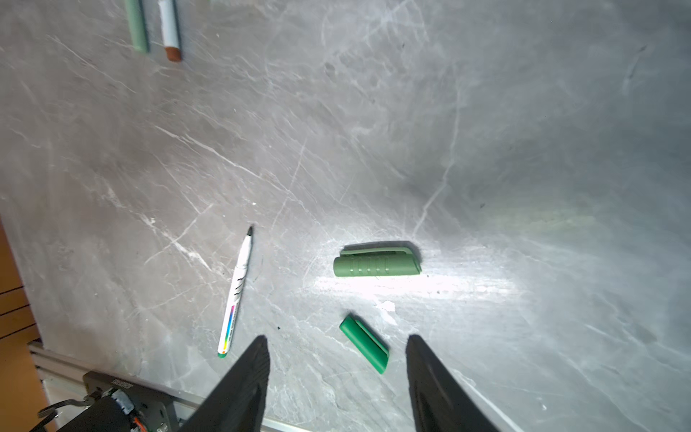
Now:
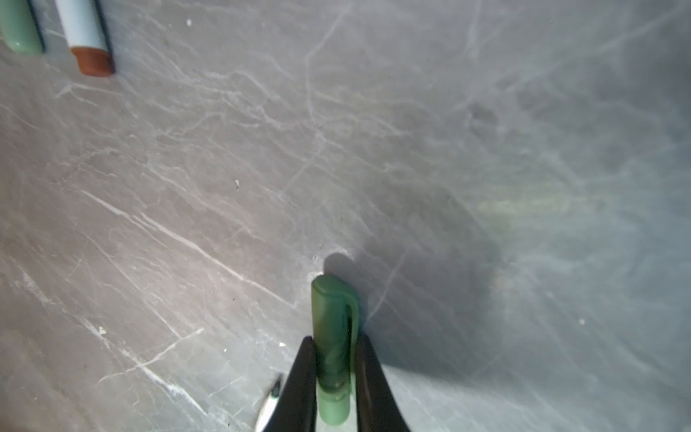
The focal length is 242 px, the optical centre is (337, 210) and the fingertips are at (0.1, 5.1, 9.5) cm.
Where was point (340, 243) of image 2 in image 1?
[280, 135]
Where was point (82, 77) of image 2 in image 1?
[165, 63]
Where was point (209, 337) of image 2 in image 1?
[216, 208]
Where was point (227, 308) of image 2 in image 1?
[226, 186]
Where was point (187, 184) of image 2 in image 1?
[211, 114]
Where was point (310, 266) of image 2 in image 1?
[267, 151]
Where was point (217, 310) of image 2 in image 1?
[221, 189]
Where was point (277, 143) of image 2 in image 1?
[253, 87]
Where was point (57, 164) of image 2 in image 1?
[143, 112]
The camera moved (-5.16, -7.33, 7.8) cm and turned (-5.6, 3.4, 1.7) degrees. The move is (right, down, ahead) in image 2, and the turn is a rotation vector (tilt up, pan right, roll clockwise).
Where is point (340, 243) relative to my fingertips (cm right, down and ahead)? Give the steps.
Same point in image 1: (280, 135)
Lens distortion: small, but non-square pixels can throw off triangulation
Depth by eye ≈ 8.1 cm
Right of the camera = (x - centre x) · depth / focal length = (340 - 337) · 8.1 / 242 = 0.1 cm
Down from the camera = (y - centre y) · depth / focal length = (243 - 210) · 8.1 / 242 = 1.1 cm
Offset = (right, down, depth) - fingertips = (0.1, 1.1, 8.1) - (0.1, 5.1, 9.5) = (0.0, -4.0, -1.4) cm
Would closing now pinch that exact spot? no
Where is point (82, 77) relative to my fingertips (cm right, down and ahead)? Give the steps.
Same point in image 1: (165, 63)
Lens distortion: small, but non-square pixels can throw off triangulation
Depth by eye ≈ 9.2 cm
Right of the camera ≈ -9.8 cm
Down from the camera ≈ -4.7 cm
Offset = (right, down, depth) - fingertips = (-9.8, -4.7, 9.2) - (0.1, 5.1, 9.5) = (-9.9, -9.8, -0.3) cm
Would closing now pinch that exact spot? no
